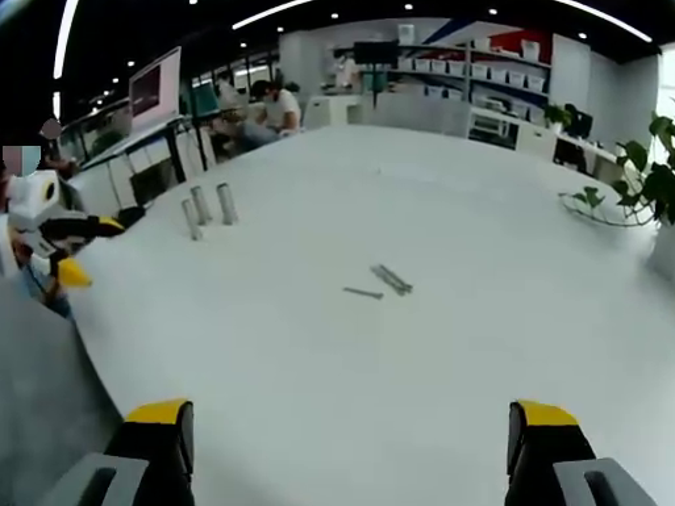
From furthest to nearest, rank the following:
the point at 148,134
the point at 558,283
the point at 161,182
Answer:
1. the point at 161,182
2. the point at 148,134
3. the point at 558,283

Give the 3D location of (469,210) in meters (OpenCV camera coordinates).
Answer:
(0.211, -0.072, 0.415)

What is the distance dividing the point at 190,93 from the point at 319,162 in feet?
5.299

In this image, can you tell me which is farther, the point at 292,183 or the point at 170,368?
the point at 292,183

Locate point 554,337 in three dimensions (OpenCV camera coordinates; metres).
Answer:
(0.212, 0.075, 0.202)

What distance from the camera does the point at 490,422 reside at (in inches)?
5.94

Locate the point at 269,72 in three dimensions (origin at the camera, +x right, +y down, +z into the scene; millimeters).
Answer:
(-1397, -3748, 4775)

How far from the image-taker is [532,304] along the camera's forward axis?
241 mm

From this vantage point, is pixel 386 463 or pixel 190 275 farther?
pixel 190 275

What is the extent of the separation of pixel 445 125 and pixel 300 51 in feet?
16.741

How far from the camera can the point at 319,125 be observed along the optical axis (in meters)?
3.356

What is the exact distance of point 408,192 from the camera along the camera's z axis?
18.81 inches

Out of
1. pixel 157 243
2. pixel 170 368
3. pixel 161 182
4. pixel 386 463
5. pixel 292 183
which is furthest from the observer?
pixel 161 182

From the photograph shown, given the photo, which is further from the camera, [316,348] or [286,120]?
[286,120]

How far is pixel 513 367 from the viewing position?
18.5cm

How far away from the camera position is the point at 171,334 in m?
0.238

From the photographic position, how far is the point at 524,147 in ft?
7.005

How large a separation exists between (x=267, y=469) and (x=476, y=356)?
183 mm

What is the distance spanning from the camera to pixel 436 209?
419mm

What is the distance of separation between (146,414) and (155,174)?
239.5 centimetres

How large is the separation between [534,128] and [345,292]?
2.820 metres

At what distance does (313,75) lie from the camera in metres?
4.677

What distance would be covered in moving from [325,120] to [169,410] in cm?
367.6
